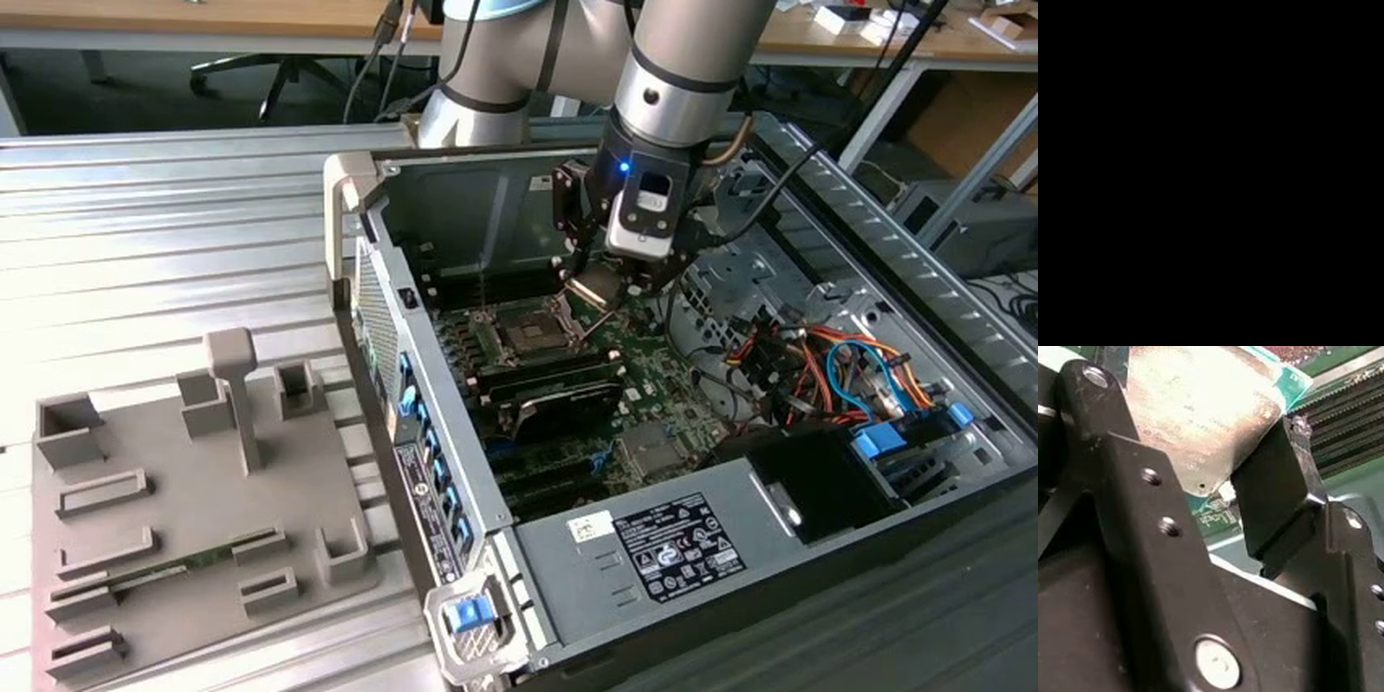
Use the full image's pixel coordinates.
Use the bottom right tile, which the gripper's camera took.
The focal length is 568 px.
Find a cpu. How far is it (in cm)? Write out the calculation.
Location: (1205, 388)
Opposite edges: (1128, 358), (1257, 440)
Size in the image = √((1257 - 1128)² + (440 - 358)²) = 153 px
Real size ≈ 4.2 cm
Distance from the camera = focal length · real size / size in the image = 568 · 4.2 / 153 = 15.6 cm
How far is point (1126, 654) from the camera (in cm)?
7.3
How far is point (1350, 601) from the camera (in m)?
0.10
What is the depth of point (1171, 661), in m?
0.07
